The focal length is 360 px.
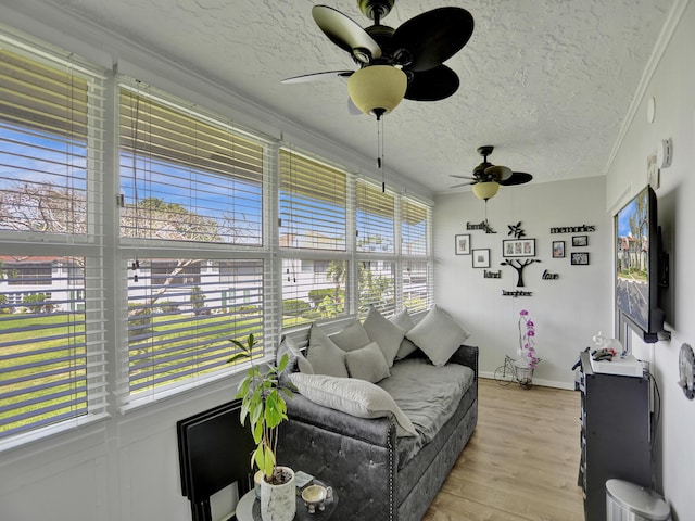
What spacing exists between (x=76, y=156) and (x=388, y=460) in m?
2.04

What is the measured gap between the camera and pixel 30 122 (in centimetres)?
149

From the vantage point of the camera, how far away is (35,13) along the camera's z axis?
147cm

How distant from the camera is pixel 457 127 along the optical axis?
289cm

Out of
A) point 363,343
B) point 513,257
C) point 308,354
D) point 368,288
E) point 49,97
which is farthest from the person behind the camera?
point 513,257

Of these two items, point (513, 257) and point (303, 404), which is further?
point (513, 257)

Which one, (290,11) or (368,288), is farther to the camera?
(368,288)

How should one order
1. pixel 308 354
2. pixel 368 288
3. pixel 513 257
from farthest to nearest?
pixel 513 257 > pixel 368 288 > pixel 308 354

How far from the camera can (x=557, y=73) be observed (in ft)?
6.85

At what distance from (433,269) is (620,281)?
3.03 meters

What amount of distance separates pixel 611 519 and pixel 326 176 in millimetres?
2951

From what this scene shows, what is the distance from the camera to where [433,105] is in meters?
2.49

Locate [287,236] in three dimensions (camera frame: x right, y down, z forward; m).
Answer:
(-0.46, -0.19, 2.79)

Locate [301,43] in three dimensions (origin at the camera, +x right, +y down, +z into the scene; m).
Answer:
(-0.23, -1.08, 1.81)

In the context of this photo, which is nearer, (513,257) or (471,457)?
(471,457)

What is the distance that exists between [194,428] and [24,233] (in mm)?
1228

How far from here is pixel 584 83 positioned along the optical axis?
86.7 inches

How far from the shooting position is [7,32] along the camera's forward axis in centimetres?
140

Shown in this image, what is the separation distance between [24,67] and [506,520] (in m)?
3.40

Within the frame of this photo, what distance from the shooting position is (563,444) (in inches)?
125

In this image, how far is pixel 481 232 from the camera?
203 inches

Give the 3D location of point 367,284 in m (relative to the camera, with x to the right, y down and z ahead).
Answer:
(0.21, 0.26, 3.86)

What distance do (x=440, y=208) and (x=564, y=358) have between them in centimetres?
259
